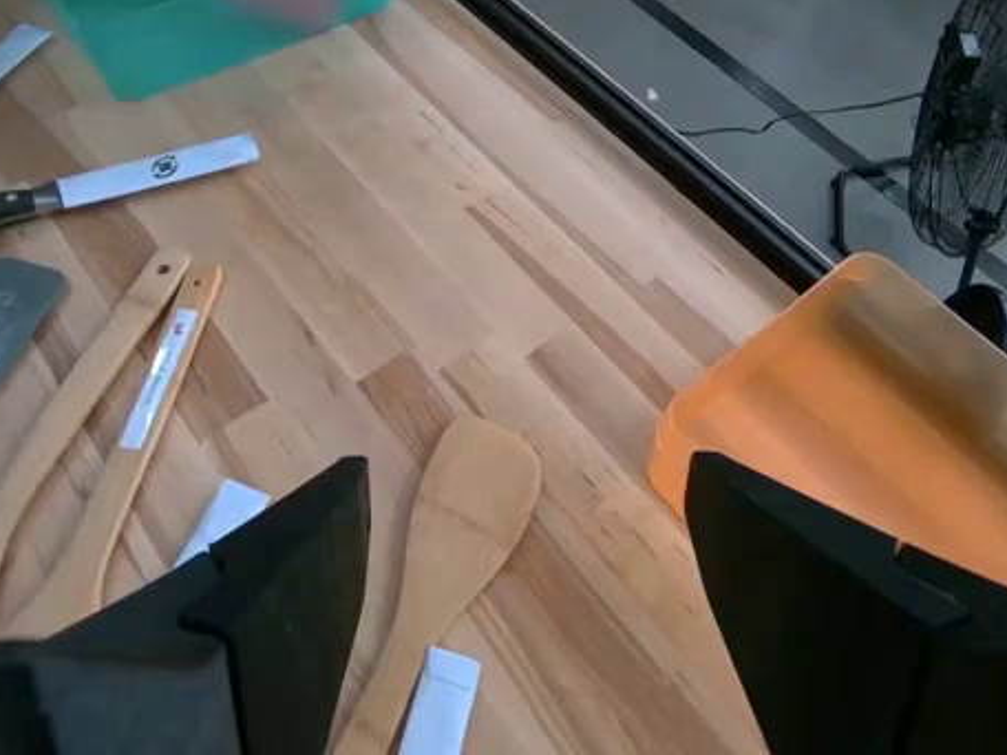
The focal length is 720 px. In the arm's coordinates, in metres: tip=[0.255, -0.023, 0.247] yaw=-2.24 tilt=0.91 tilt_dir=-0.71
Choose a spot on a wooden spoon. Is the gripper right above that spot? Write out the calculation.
Wooden spoon: at (475, 500)
Where the gripper would land: (467, 686)
Gap right in the picture: about 0.004 m
Gap up in the picture: about 0.092 m
Picture right, in the arm's axes = (cos(yaw), sin(yaw)) = (cos(-2.24), sin(-2.24)) = (-0.620, -0.784)
Picture up, in the arm's axes = (-sin(yaw), cos(yaw)) = (0.784, -0.620)
Move = gap right * picture right + gap up * picture up = 0.004 * (-0.620, -0.784) + 0.092 * (0.784, -0.620) = (0.070, -0.060) m
New position = tip + move = (0.255, -0.023) + (0.070, -0.060) = (0.325, -0.083) m
Distance to move = sqrt(0.070^2 + (-0.060)^2) = 0.092 m
Lined up (within 0.02 m)? 0.092 >= 0.02, so no
